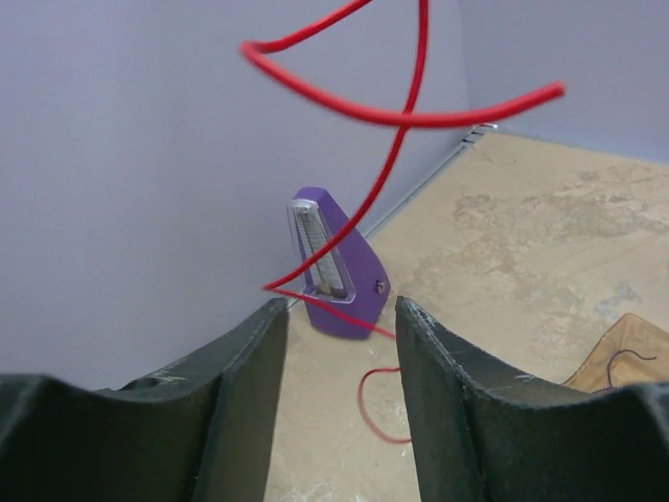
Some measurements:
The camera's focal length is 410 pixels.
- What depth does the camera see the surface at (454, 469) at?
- about 0.074 m
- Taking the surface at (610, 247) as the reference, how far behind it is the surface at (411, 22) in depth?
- about 0.122 m
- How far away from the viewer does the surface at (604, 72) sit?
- about 0.611 m
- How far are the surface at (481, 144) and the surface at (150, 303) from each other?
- about 0.629 m
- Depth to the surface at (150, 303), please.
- about 0.540 m
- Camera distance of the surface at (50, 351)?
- about 0.481 m
